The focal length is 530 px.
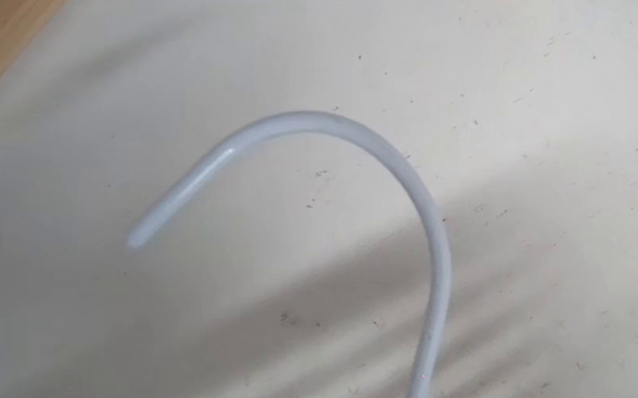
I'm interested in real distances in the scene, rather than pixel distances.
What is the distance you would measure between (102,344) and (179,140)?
72mm

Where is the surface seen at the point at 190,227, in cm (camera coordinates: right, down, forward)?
(-4.3, 1.1, 20.4)

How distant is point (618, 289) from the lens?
0.193 m

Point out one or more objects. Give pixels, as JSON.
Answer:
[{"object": "thin white wire hanger", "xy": [446, 282]}]

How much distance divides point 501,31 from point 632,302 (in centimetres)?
11.8

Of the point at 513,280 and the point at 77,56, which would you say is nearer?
the point at 513,280

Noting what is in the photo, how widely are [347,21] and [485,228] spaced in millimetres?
94

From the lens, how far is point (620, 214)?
20.0 cm

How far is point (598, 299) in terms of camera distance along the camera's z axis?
7.58 inches

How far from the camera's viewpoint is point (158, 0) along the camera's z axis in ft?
0.732

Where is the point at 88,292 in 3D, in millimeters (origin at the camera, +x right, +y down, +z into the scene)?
(-76, 31, 200)

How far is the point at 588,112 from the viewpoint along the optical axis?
0.210m

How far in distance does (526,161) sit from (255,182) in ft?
0.347

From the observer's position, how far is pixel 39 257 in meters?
0.203

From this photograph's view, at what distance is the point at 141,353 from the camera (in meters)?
0.195

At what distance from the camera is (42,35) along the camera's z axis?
8.69 inches

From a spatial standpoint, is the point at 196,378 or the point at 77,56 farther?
the point at 77,56
